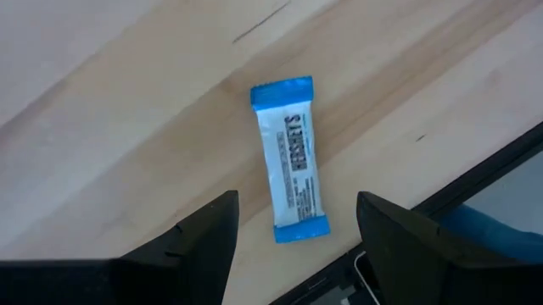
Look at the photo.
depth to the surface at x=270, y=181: 15.5 cm
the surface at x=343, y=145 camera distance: 16.7 cm
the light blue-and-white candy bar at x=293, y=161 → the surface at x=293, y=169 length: 0.5 cm
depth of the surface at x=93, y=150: 14.7 cm
